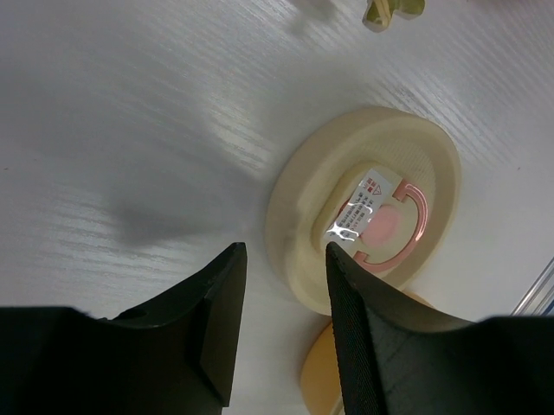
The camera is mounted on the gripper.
1. Checking: how far is the spot at <276, 259> from my camera right now? I need it in cm. Answer in a sentence.
Its depth is about 16.6 cm.
2. Checking: how far is the spot at <339, 284> from my camera right now? I need it in cm. Answer in a sentence.
Its depth is about 11.1 cm.
3. Checking: how far is the spot at <324, 295> from my camera right now? I need it in cm. Answer in a sentence.
Its depth is about 18.8 cm.
4. Checking: how far is the spot at <361, 384> from my camera right now? I need it in cm. Answer in a sentence.
Its depth is about 7.9 cm.
5. Checking: how far is the spot at <11, 195> from my camera right now? I need it in cm. Answer in a sentence.
Its depth is about 11.3 cm.
